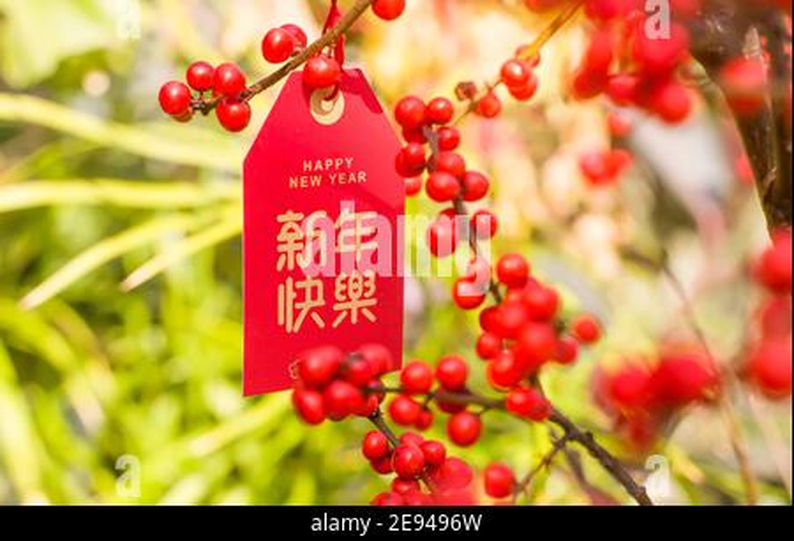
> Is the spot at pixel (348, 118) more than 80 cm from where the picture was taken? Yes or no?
no
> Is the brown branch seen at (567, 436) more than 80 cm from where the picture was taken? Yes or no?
no
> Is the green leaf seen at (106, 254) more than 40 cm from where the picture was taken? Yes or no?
yes
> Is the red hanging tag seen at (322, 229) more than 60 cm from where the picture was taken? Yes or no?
no
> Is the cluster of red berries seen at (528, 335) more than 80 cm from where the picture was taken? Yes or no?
no
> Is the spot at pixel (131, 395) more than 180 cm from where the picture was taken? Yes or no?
no
